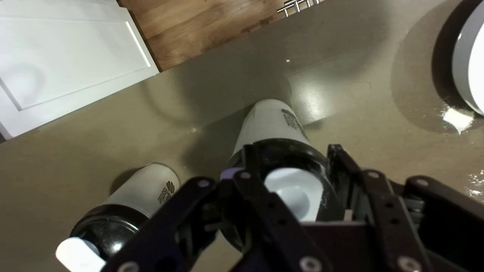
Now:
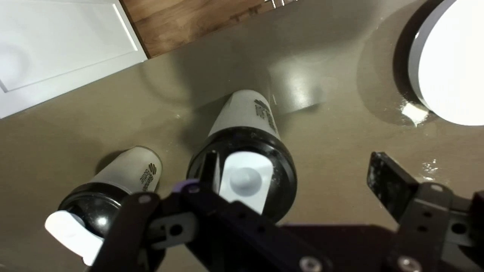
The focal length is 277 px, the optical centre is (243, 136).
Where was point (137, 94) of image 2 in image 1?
[153, 107]
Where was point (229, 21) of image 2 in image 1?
[241, 34]
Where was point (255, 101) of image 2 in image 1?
[282, 111]
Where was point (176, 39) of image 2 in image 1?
[188, 54]
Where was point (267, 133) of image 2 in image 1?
[305, 144]
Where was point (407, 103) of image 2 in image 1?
[448, 108]
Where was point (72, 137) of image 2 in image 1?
[85, 155]
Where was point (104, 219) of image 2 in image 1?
[120, 245]
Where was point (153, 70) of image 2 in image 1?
[170, 82]
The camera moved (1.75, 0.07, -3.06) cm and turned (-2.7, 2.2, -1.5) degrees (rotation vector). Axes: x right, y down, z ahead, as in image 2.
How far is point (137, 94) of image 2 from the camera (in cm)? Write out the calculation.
In image 1: (153, 107)
Lens distortion: small
Corrected for the turn = (153, 107) rotated by (2.7, -2.2, 1.5) degrees = (141, 91)
Shift in x = 141 - 137 = 4 px, too small to triangulate
Estimated depth ≈ 40.5 cm
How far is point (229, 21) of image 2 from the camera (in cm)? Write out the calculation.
In image 1: (241, 34)
Lens distortion: small
Corrected for the turn = (241, 34) rotated by (2.7, -2.2, 1.5) degrees = (233, 19)
Shift in x = 233 - 229 = 4 px, too small to triangulate
Estimated depth ≈ 127.6 cm
